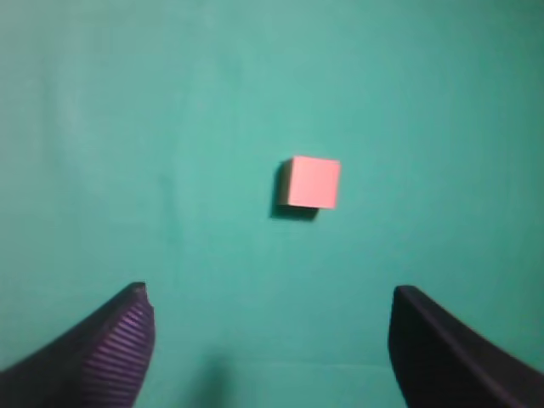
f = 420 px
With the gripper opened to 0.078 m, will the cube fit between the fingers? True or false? True.
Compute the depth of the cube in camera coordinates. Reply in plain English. It's about 0.265 m away.
